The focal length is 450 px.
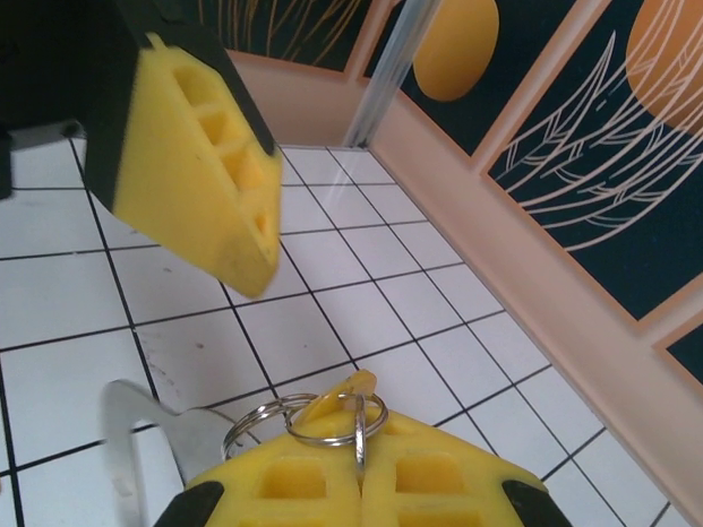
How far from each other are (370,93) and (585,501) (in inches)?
28.66

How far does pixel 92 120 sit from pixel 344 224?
1.778 feet

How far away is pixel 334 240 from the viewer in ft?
2.052

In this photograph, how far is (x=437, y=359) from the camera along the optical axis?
541mm

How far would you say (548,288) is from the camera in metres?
0.666

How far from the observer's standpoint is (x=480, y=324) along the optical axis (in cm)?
62.5

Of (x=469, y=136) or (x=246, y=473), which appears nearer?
(x=246, y=473)

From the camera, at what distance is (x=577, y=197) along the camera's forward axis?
620 millimetres

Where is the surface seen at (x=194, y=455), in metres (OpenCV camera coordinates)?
(-0.124, 0.151, 0.347)

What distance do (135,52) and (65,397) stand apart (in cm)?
33.2

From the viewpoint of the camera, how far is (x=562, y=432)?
0.537 metres

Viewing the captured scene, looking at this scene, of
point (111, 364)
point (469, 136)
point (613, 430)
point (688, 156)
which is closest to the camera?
point (111, 364)

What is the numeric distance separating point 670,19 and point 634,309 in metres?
0.347

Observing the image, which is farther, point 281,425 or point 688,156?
point 688,156

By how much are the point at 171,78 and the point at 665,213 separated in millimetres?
608

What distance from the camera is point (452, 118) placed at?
30.18 inches

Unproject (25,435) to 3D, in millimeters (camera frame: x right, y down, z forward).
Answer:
(-234, 124, 315)

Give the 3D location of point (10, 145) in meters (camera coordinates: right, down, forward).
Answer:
(-0.093, -0.032, 0.121)

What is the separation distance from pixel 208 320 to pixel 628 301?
1.721 ft

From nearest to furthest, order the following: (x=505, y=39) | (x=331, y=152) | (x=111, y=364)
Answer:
(x=111, y=364), (x=505, y=39), (x=331, y=152)

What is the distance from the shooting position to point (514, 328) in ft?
2.128

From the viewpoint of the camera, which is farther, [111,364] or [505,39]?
[505,39]

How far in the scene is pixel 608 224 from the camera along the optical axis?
23.33 inches
